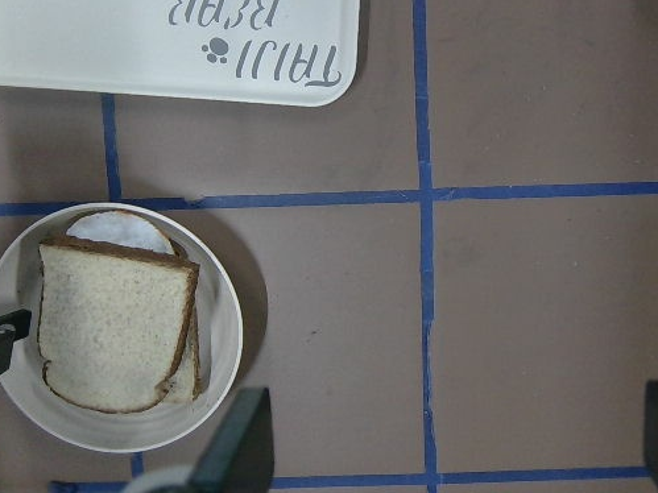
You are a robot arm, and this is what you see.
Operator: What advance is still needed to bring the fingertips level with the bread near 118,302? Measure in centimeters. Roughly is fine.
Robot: 29cm ahead.
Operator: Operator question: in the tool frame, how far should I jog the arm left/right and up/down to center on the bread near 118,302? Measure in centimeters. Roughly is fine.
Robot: In the tool frame, pointing the fingers straight at the bread near 118,302 calls for a shift of 23cm left and 7cm down.
